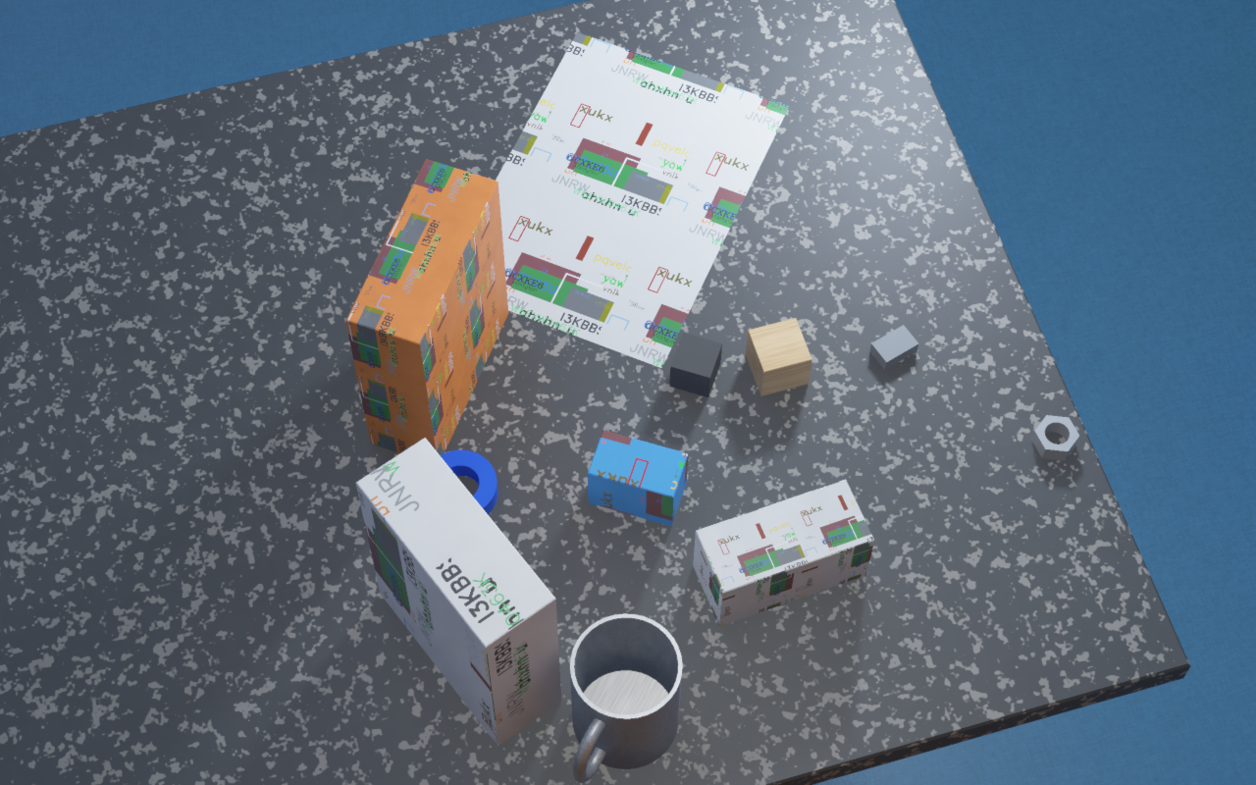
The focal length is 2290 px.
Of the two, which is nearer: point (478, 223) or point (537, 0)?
point (478, 223)

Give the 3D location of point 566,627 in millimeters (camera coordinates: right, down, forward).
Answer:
(-49, 188, 1825)

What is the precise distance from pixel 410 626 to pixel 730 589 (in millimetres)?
256

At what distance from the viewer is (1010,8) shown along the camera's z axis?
3272 millimetres

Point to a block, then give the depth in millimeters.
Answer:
[894, 347], 1936 millimeters

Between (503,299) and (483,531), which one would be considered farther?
(503,299)

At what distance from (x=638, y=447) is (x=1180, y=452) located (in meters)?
1.293

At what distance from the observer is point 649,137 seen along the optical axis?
2054 millimetres

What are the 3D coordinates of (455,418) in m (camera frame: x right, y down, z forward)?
(-0.143, 0.022, 1.900)

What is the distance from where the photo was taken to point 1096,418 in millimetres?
2952

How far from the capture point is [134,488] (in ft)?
6.177

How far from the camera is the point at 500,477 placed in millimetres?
1889

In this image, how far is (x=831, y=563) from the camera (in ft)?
5.900

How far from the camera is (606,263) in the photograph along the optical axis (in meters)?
1.990

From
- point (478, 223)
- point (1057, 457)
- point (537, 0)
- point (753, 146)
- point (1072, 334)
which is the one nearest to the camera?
point (478, 223)

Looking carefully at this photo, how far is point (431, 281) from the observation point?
5.720 feet

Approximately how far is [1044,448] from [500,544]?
1.655ft

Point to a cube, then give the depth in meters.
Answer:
(778, 356), 1.898 meters

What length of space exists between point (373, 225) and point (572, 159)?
18.8cm
